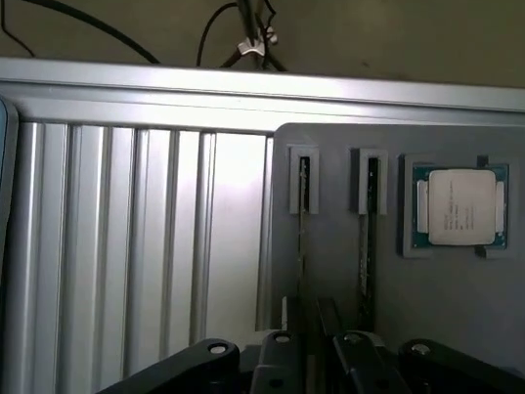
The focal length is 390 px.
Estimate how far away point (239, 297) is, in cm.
23.3
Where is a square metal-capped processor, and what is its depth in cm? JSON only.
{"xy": [459, 202], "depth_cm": 21.1}
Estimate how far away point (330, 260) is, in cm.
22.3
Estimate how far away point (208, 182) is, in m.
0.233
